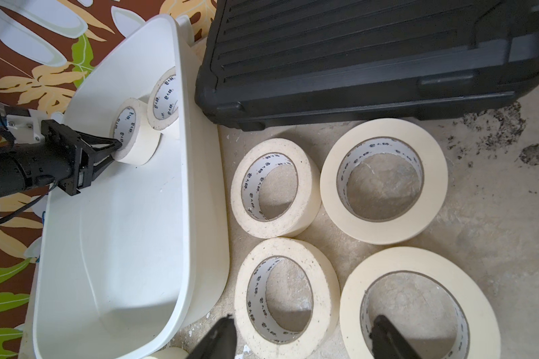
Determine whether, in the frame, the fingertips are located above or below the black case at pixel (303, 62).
below
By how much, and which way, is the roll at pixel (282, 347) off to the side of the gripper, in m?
0.018 metres to the left
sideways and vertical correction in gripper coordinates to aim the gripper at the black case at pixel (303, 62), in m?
0.001 metres to the right and 0.103 metres up
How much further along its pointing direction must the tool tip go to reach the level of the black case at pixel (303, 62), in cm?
20.7 centimetres
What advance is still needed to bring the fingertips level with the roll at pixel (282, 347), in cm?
7.8 centimetres
